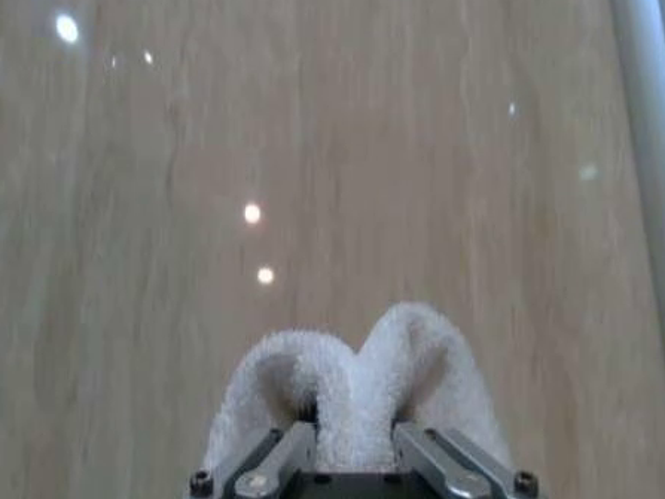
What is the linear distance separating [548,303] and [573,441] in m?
0.07

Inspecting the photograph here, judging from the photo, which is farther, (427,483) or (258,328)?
(258,328)

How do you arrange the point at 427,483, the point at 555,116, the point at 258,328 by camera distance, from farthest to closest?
the point at 555,116 > the point at 258,328 > the point at 427,483

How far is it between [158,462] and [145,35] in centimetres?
23.3

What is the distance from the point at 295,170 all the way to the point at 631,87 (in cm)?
26.2

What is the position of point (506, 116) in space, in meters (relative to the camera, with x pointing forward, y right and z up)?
(0.371, 0.132, 0.076)

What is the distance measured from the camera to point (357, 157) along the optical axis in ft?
1.15

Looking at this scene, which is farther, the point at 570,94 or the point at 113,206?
the point at 570,94

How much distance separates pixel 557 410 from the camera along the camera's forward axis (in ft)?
1.03

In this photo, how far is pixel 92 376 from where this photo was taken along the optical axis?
0.29 meters

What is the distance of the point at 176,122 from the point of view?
0.35 metres

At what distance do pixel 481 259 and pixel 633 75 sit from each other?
0.17m

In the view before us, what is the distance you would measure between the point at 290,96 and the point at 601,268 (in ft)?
0.79

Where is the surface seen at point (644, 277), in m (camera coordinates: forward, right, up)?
(0.342, 0.219, -0.015)

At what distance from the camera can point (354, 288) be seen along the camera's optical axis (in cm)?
32.5

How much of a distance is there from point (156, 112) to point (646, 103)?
35.9 centimetres

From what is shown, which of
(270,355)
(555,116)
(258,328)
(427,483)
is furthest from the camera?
(555,116)

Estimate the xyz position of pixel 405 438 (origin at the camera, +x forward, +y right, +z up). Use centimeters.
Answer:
(16.8, 2.5, -4.9)

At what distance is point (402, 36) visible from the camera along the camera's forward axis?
1.256 feet

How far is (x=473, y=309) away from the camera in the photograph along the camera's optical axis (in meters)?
0.33

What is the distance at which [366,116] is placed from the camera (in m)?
0.36

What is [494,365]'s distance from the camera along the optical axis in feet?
1.05
